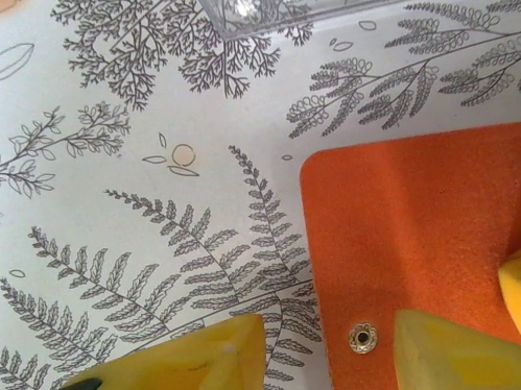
1. Suppose a fan blew on the orange card holder seen at (417, 219) from the side that faces the centre of the picture. Which way would it get pushed, right or left?
A: left
B: right
B
2. If the robot turns its camera a little to the right, does the orange card holder seen at (417, 219) move toward the middle of the view?
A: no
B: yes
B
